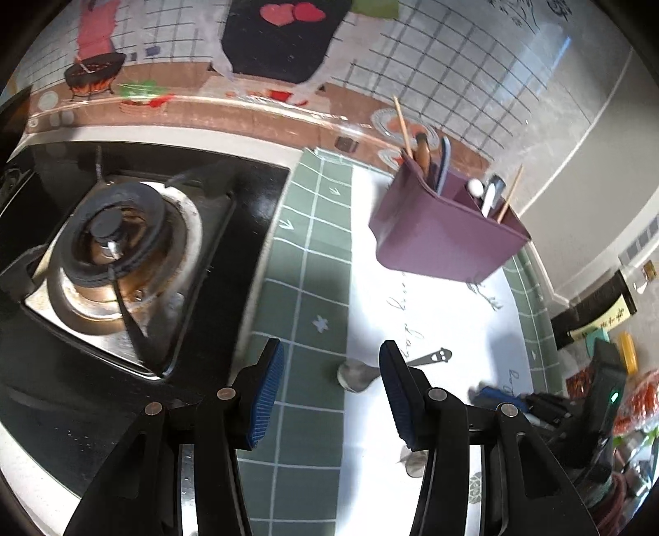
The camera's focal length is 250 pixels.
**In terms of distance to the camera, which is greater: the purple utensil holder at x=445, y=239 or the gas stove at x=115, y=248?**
purple utensil holder

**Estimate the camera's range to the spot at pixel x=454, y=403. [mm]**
67

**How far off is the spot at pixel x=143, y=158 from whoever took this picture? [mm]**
248

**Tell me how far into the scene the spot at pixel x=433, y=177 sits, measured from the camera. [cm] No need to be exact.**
23

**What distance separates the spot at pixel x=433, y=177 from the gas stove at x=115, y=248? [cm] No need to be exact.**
30

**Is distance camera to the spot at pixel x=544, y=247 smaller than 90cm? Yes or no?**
Yes

